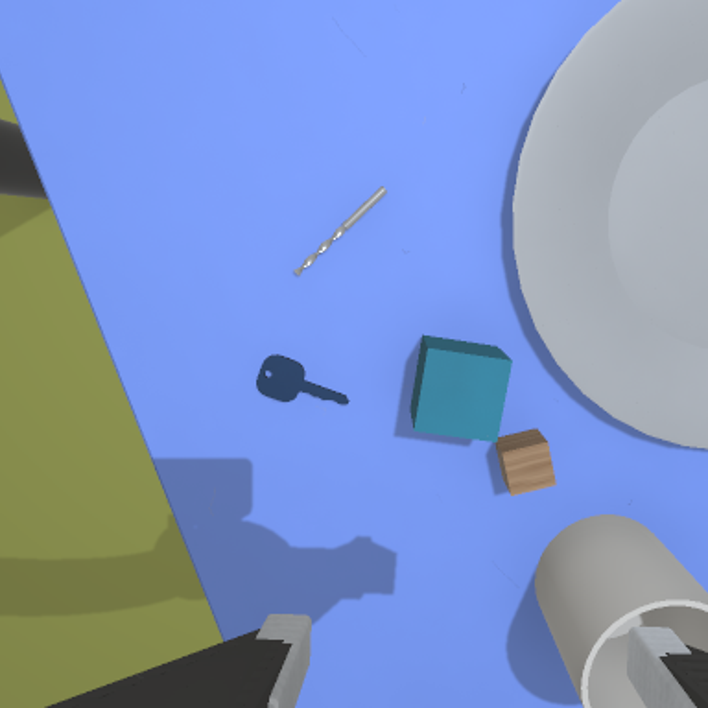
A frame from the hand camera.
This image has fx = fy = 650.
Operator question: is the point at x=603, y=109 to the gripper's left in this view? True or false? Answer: False
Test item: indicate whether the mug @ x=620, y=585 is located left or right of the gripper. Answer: right
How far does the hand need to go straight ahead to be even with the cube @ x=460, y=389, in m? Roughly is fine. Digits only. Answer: 0.21
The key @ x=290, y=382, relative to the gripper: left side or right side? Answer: left
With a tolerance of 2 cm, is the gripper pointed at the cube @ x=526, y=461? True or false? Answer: False
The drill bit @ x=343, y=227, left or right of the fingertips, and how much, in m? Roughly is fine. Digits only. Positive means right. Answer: -0.05
